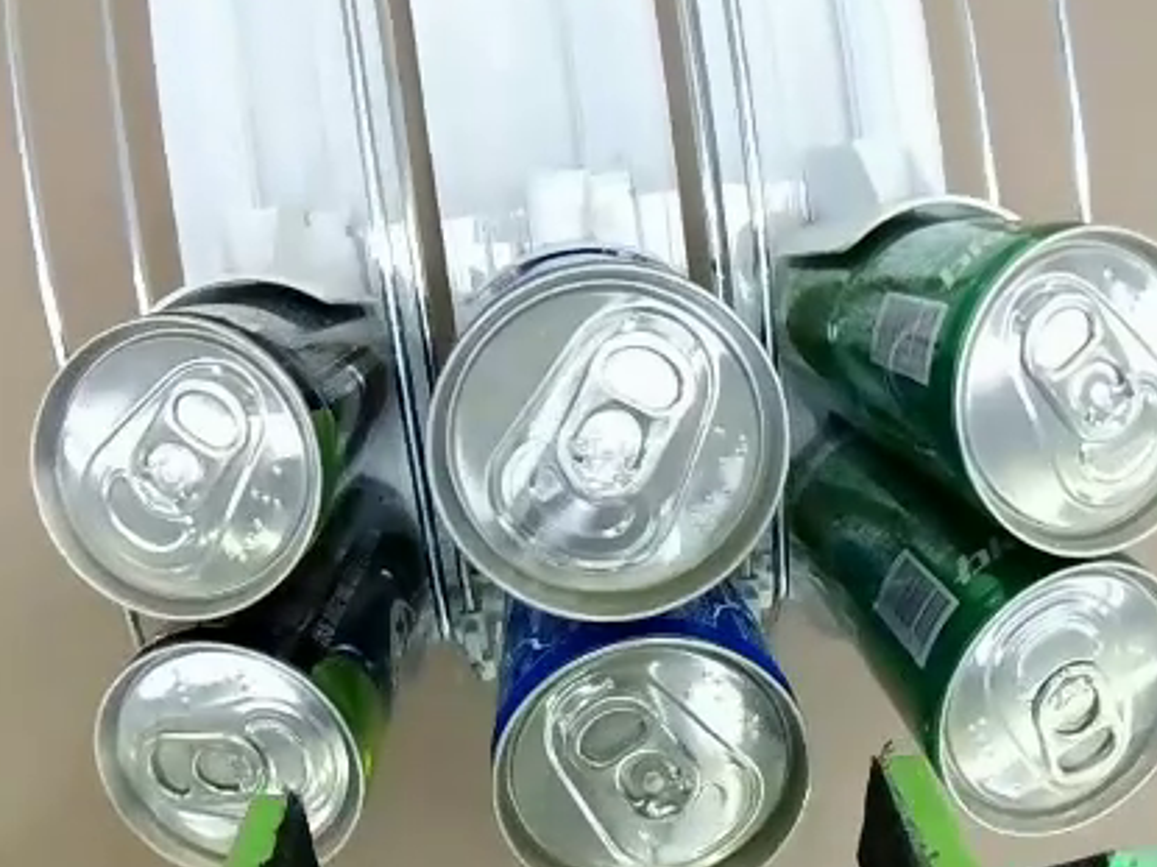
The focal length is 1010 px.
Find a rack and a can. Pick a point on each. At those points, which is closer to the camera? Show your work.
Rack: at (422, 93), depth ≈ 25.3 cm
Can: at (653, 762), depth ≈ 15.3 cm
Depths: 15.3 < 25.3
Closer to the camera: can
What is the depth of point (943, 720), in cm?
15.1
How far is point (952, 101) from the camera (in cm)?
25.4
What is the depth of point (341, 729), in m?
0.172
